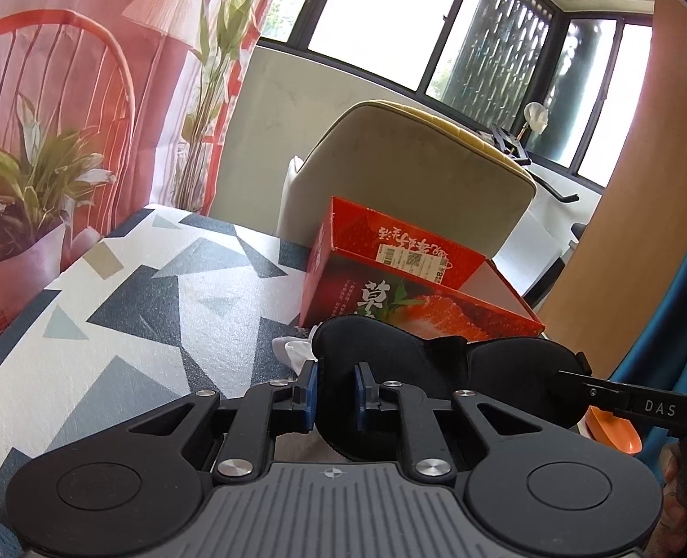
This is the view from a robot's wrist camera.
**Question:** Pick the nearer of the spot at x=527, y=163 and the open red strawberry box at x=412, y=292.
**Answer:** The open red strawberry box at x=412, y=292

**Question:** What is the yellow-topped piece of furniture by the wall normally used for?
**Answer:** sitting on

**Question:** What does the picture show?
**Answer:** A gripper is at a soft black padded item in front of an open red box on a patterned table, with a chair and windows behind.

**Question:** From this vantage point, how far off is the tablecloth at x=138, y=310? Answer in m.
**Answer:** 0.333 metres

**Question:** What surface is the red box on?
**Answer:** a table with a geometric-patterned cover

